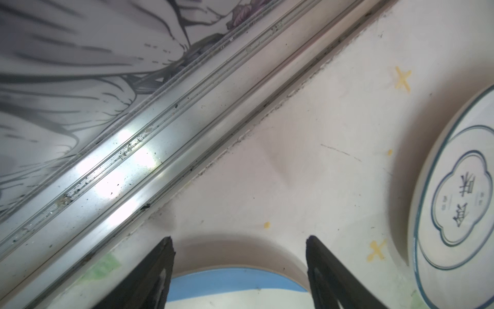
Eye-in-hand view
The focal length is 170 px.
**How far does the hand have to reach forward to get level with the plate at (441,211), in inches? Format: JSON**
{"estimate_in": 2.2}

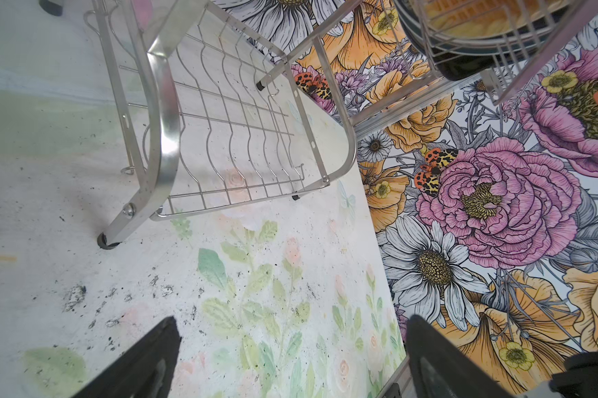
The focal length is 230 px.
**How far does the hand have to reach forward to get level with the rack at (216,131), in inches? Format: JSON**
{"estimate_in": 11.7}

